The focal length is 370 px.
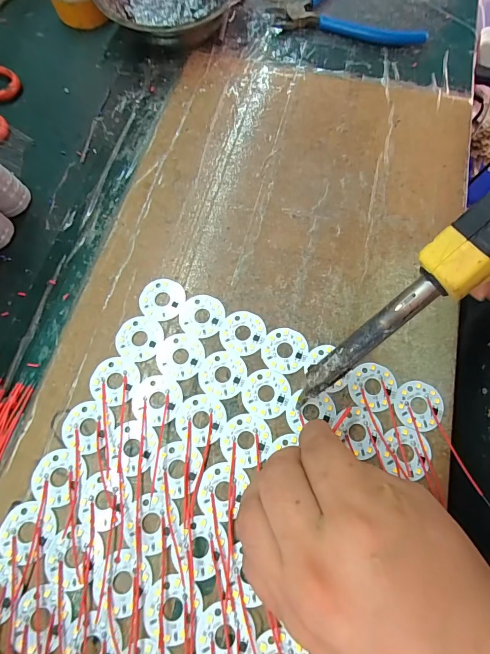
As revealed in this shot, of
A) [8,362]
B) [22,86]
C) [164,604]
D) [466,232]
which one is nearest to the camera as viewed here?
[466,232]

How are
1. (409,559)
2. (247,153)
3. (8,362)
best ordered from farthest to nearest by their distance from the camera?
(247,153)
(8,362)
(409,559)

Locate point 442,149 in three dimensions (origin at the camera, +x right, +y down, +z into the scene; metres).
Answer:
(0.167, -0.149, 0.289)

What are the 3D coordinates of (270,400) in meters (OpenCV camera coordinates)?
(0.018, 0.046, 0.236)

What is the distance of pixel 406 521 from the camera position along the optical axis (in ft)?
0.445

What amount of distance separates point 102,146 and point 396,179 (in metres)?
0.245

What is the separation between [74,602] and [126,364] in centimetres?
12.9

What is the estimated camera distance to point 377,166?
28.7cm

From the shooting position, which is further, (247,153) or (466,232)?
(247,153)

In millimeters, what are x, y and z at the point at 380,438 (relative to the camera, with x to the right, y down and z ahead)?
(84, 68, 222)

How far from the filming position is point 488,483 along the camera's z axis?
221 mm

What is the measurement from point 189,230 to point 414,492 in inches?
8.77

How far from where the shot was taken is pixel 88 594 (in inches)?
8.39

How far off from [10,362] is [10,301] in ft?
0.148

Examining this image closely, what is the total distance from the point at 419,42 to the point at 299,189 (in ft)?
0.684

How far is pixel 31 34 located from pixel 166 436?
401 millimetres

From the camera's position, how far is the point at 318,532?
14.3 centimetres

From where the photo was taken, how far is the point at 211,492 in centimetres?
22.3

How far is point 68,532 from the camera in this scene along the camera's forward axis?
22.4 centimetres

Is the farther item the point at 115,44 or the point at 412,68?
the point at 115,44

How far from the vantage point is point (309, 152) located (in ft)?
0.973

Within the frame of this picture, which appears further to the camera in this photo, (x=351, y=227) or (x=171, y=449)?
(x=351, y=227)

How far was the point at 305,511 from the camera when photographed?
0.150 meters
